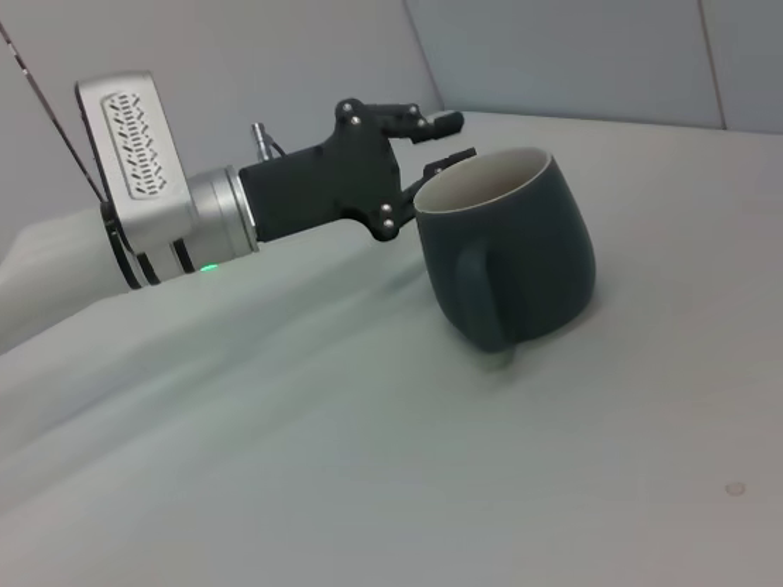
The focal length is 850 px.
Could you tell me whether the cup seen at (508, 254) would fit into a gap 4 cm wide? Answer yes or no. No
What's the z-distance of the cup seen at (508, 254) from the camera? 45.2 cm
